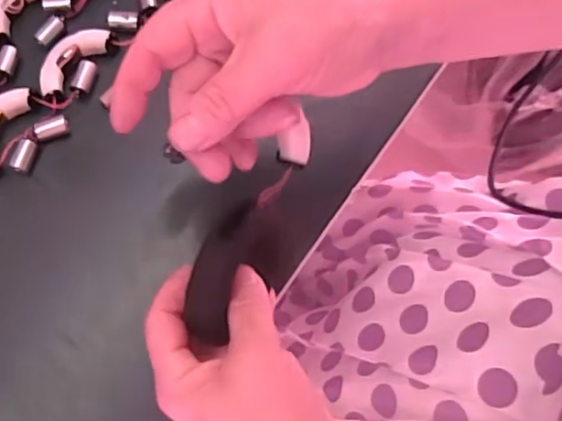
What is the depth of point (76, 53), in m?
0.364
